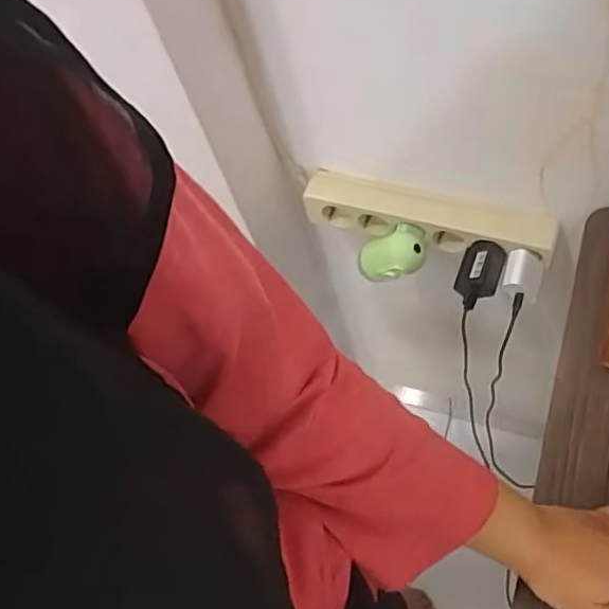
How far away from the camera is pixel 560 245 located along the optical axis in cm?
68.3

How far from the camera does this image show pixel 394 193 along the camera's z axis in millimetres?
705

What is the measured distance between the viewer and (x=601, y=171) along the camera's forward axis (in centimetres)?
57.6

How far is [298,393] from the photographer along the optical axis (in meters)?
0.329

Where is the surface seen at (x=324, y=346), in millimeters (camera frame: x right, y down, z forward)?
(14, 22, 344)

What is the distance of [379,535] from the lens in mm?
388

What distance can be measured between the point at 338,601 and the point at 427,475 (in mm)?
83

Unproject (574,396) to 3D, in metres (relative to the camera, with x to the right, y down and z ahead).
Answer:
(0.227, 0.076, 0.496)

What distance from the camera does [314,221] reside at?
766 mm

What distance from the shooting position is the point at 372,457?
0.353m

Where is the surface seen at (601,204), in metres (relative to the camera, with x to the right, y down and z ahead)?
(0.312, -0.105, 0.608)

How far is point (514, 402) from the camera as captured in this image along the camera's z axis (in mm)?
1110

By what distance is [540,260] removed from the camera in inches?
25.78
